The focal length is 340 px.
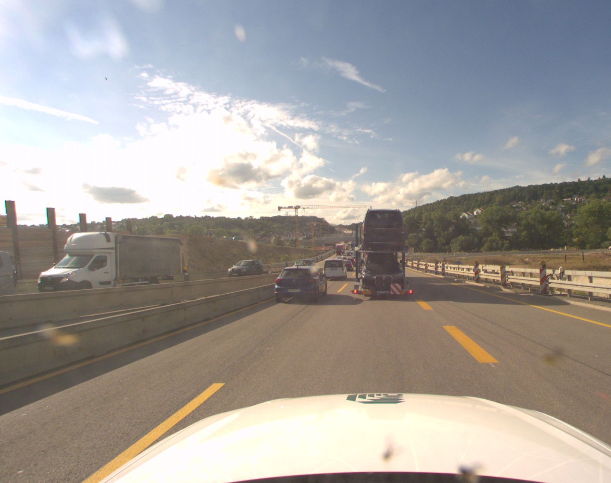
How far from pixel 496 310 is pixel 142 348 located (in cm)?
920

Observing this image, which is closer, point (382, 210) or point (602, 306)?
point (602, 306)

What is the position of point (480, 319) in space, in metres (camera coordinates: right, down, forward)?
(4.65, 2.02, 8.36)

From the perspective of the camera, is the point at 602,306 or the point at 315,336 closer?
the point at 315,336

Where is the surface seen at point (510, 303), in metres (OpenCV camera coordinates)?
(7.51, 2.19, 11.33)

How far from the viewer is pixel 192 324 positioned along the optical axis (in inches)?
373

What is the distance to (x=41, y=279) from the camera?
1308cm

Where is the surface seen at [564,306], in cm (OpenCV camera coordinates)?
(858, 210, 994)

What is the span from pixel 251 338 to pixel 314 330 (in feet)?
4.62

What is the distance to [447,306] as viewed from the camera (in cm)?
1095

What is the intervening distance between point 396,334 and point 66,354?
5658mm

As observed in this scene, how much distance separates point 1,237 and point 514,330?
107ft

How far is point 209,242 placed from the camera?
5394cm

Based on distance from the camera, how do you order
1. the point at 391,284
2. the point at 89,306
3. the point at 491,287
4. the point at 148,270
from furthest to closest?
the point at 148,270 → the point at 491,287 → the point at 391,284 → the point at 89,306

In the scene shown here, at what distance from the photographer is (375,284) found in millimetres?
13809

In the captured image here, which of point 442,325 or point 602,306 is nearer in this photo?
point 442,325

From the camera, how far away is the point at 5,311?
985 cm

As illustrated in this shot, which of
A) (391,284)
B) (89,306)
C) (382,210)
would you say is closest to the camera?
(89,306)

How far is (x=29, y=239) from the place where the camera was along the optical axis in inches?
1178

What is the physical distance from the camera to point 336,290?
63.1 feet

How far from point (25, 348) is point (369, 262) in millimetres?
11887

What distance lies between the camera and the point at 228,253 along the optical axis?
53746mm

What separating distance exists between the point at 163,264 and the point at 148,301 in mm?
10609
